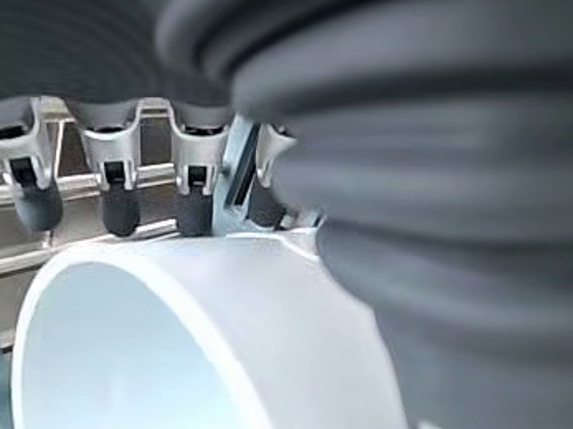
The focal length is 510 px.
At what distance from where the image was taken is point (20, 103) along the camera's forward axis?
0.360 ft

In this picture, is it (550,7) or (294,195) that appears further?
(294,195)

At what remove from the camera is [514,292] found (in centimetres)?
5.7

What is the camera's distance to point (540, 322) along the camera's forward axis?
5.7 cm

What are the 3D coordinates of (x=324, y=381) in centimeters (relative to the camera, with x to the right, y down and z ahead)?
(0.5, 2.4, 7.4)

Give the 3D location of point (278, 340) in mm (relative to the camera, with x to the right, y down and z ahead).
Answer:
(-1, 19, 76)

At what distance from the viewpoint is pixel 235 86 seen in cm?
7.4

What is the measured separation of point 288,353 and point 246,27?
0.044 meters

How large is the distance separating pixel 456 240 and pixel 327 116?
0.020 metres

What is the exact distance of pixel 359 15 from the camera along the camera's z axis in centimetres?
5.7

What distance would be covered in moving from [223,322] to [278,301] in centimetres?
1.3

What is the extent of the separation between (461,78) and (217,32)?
0.029 meters

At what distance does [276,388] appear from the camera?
0.069 meters

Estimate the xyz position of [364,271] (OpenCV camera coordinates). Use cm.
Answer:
(0.9, 0.7, 6.6)

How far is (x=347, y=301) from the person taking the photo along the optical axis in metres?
0.092

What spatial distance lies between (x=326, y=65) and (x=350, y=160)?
1.1cm

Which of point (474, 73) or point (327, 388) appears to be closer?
point (474, 73)

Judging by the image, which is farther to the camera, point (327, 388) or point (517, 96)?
point (327, 388)

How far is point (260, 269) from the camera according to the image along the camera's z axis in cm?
9.2

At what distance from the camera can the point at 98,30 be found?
0.234 feet

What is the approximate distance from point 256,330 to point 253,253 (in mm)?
25
